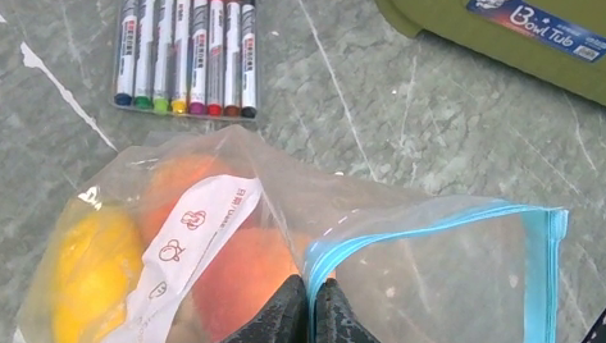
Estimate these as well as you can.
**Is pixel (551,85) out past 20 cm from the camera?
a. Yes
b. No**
a. Yes

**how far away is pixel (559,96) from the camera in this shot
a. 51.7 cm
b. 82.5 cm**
a. 51.7 cm

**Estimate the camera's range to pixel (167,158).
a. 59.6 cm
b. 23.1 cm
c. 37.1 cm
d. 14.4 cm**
c. 37.1 cm

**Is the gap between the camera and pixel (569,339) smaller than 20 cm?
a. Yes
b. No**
b. No

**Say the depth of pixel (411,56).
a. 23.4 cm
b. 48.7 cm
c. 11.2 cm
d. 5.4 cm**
b. 48.7 cm

